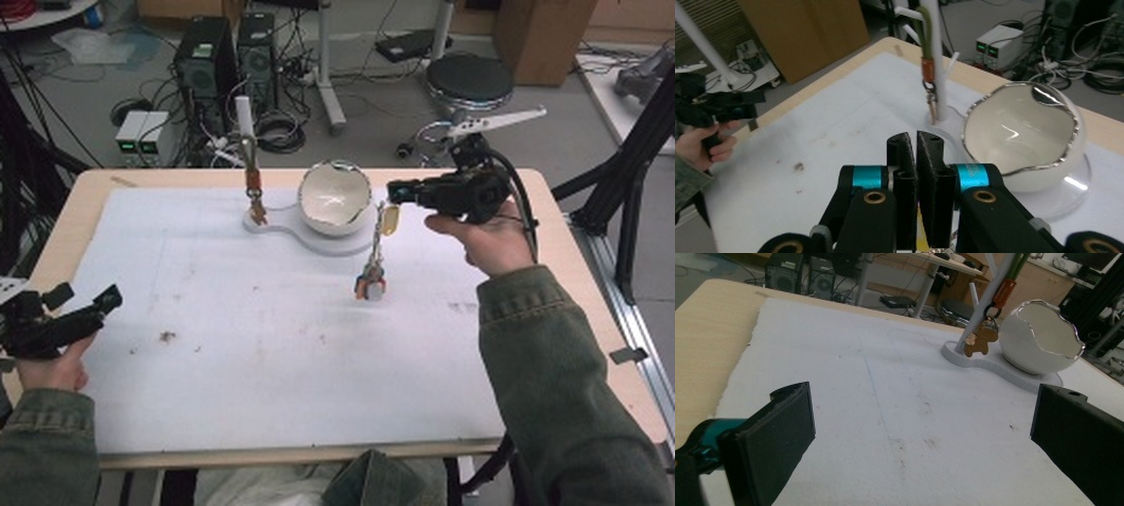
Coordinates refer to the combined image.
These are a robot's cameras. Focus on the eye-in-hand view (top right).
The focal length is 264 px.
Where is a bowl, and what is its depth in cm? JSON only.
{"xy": [1021, 136], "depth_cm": 36.2}
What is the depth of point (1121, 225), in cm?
29.2
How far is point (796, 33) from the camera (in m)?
1.805
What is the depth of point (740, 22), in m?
2.114
